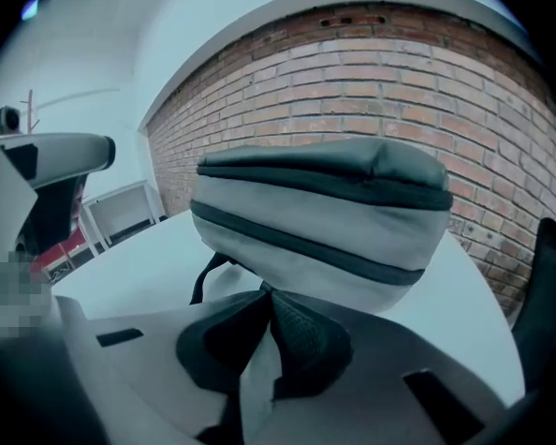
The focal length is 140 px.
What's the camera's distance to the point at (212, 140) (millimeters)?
736 millimetres

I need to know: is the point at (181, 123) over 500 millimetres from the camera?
Yes

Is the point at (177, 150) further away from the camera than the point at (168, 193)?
No

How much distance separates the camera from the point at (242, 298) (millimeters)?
91 millimetres

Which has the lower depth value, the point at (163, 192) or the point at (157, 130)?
The point at (157, 130)

